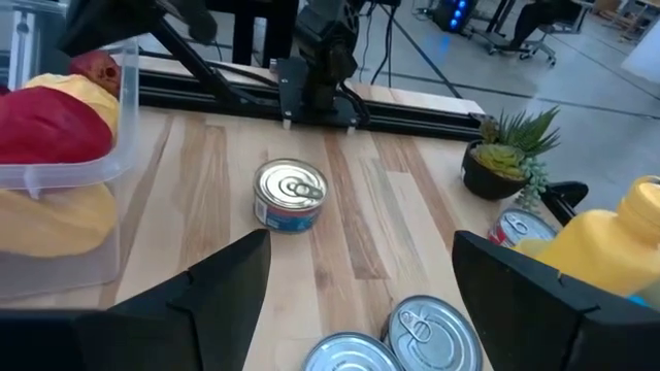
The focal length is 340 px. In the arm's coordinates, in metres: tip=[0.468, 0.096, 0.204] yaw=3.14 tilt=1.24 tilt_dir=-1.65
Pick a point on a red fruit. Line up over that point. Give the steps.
Red fruit: pixel (56, 133)
Spot straight below the gripper: below the picture
Offset right in the picture: about -0.165 m
Offset up in the picture: about 0.101 m
Picture right, in the arm's axes = (cos(yaw), sin(yaw)) = (cos(3.14), sin(3.14)) = (-1.000, 0.002)
Picture up, in the arm's axes = (-sin(yaw), cos(yaw)) = (-0.002, -1.000)
Move = offset right * picture right + offset up * picture up = -0.165 * (-1.000, 0.002) + 0.101 * (-0.002, -1.000) = (0.165, -0.101) m
Target = tip + move = (0.468, 0.096) + (0.165, -0.101) = (0.633, -0.005) m
Length of the move = sqrt(0.165^2 + (-0.101)^2) = 0.193 m
Already lined up (within 0.02 m)? 0.193 >= 0.02, so no
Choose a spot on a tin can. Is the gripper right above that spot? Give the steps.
Tin can: pixel (290, 181)
Spot straight below the gripper: below the picture
Offset right in the picture: about -0.021 m
Offset up in the picture: about 0.225 m
Picture right, in the arm's axes = (cos(yaw), sin(yaw)) = (cos(3.14), sin(3.14)) = (-1.000, 0.002)
Picture up, in the arm's axes = (-sin(yaw), cos(yaw)) = (-0.002, -1.000)
Move = offset right * picture right + offset up * picture up = -0.021 * (-1.000, 0.002) + 0.225 * (-0.002, -1.000) = (0.021, -0.225) m
Target = tip + move = (0.468, 0.096) + (0.021, -0.225) = (0.489, -0.129) m
Length of the move = sqrt(0.021^2 + (-0.225)^2) = 0.226 m
Lined up (within 0.02 m)? 0.226 >= 0.02, so no
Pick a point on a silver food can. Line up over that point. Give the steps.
Silver food can: pixel (519, 226)
Spot straight below the gripper: below the picture
Offset right in the picture: about 0.283 m
Offset up in the picture: about 0.229 m
Picture right, in the arm's axes = (cos(yaw), sin(yaw)) = (cos(3.14), sin(3.14)) = (-1.000, 0.002)
Picture up, in the arm's axes = (-sin(yaw), cos(yaw)) = (-0.002, -1.000)
Move = offset right * picture right + offset up * picture up = 0.283 * (-1.000, 0.002) + 0.229 * (-0.002, -1.000) = (-0.283, -0.228) m
Target = tip + move = (0.468, 0.096) + (-0.283, -0.228) = (0.185, -0.132) m
Length of the move = sqrt((-0.283)^2 + (-0.228)^2) = 0.363 m
Already lined up (within 0.02 m)? 0.363 >= 0.02, so no
